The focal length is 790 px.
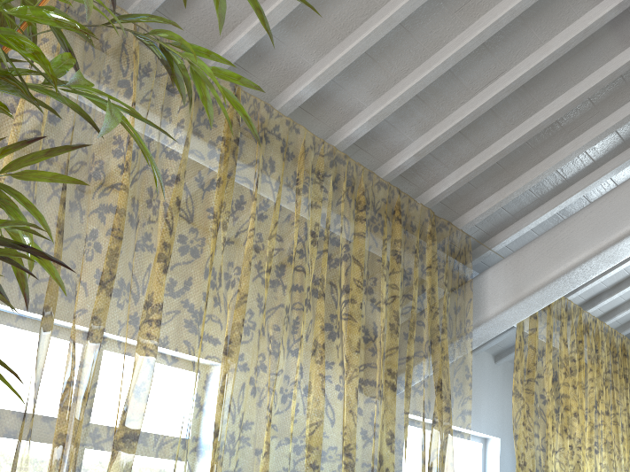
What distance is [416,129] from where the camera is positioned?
4.10 m

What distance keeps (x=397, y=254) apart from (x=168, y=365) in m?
6.64

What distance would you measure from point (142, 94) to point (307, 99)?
486 centimetres

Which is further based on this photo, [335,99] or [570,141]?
[570,141]

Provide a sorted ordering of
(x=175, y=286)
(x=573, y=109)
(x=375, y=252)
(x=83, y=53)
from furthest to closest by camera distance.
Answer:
(x=375, y=252) → (x=175, y=286) → (x=83, y=53) → (x=573, y=109)

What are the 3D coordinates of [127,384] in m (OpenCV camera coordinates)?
(-1.83, 1.46, 7.76)

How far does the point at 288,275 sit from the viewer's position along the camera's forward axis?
337 inches

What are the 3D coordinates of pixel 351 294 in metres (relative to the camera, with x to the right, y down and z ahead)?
(0.55, 0.88, 11.81)

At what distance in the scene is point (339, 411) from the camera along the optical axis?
8237mm

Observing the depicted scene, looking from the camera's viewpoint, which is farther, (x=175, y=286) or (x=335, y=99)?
(x=175, y=286)

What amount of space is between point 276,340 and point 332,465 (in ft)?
4.65

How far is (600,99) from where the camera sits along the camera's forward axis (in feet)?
14.1

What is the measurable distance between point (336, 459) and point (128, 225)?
320cm

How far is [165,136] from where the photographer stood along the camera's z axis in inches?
326

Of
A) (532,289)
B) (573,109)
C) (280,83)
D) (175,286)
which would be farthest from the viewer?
(175,286)

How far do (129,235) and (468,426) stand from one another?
4.48 metres

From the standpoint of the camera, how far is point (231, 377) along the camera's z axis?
38.5 ft

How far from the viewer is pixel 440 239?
945 cm

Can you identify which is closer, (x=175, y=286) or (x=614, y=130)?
(x=614, y=130)

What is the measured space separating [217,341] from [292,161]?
2.15 meters

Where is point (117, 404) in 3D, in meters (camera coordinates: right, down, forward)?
(-1.91, 1.63, 7.68)

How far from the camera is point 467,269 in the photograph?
9.84 meters

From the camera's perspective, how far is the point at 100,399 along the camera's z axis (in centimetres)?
780
